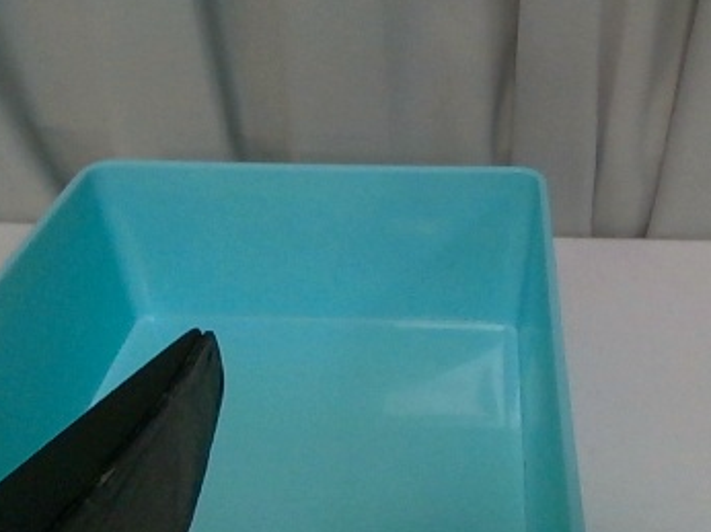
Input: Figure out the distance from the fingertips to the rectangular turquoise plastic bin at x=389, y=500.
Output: About 30.1 centimetres.
